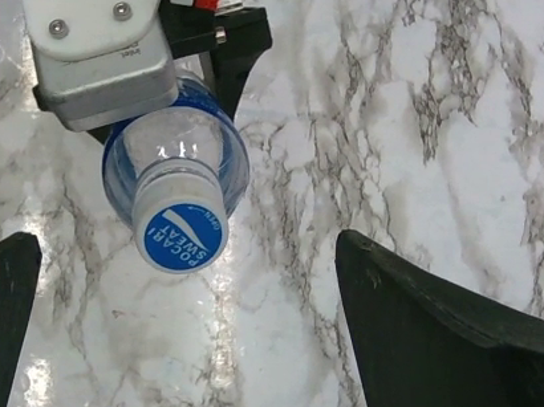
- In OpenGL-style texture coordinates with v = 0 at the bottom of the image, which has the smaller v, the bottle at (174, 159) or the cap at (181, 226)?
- the cap
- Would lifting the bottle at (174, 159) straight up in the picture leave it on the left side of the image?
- yes
